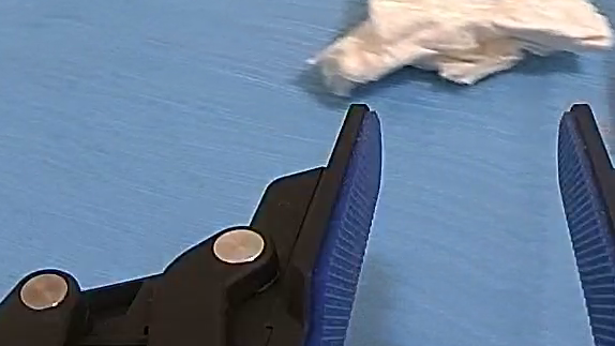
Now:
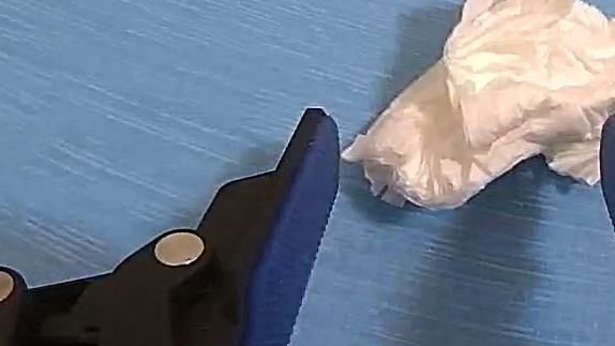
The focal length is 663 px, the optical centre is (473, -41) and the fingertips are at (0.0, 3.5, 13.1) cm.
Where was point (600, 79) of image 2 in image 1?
[468, 15]
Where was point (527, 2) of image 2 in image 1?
out of view
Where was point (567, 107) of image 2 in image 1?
[445, 25]
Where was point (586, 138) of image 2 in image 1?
[460, 49]
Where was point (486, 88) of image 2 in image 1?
[393, 11]
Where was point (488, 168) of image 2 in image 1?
[394, 55]
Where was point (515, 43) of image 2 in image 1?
out of view
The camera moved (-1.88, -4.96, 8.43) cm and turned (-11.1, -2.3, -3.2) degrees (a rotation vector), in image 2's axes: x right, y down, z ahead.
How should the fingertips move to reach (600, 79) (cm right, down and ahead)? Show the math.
In image 1: (468, 15)
Lens distortion: small
Without the rotation = (468, 15) rotated by (11.1, 2.3, 3.2) degrees = (495, -113)
Disparity in y = -113 − 79 = -192 px
Pixels from centre = -113 − (-41) = -72 px
Depth = (focal length × move down − pixels from centre × move ahead) / disparity = (663 × (-4.96) − (-72) × 8.43) / (-192) = (-3288.48 − (-606.96)) / (-192) = -2681.52 / (-192) = 14.0 cm
Right of the camera = (x − centre x) × depth / focal length = (600 − 473) × 14.0 / 663 = 2.7 cm
Down from the camera = (y − centre y) × depth / focal length = (79 − (-41)) × 14.0 / 663 = 2.5 cm
From the fingertips = (right, down, depth) − fingertips = (2.7, 2.5, 14.0) − (0.0, 3.5, 13.1) = (2.7, -1.0, 0.9) cm
Would the fingertips close on that exact spot? maybe
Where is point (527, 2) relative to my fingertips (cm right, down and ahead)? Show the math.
In image 1: out of view, so can't triangulate
Depth ≈ 14.2 cm
Right of the camera = (x − centre x) × depth / focal length = (527 − 473) × 14.2 / 663 = 1.2 cm
Down from the camera = (y − centre y) × depth / focal length = (2 − (-41)) × 14.2 / 663 = 0.9 cm
From the fingertips = (right, down, depth) − fingertips = (1.2, 0.9, 14.2) − (0.0, 3.5, 13.1) = (1.2, -2.6, 1.1) cm
Would the fingertips close on that exact spot? no
